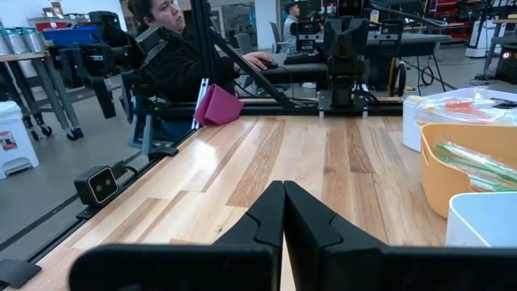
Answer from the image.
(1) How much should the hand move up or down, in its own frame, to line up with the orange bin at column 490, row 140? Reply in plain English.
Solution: The gripper should go 2.6 inches down.
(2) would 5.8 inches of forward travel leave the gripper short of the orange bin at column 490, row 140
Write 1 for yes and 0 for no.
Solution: 1
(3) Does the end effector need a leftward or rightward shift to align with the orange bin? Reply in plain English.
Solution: It's right for the orange bin.
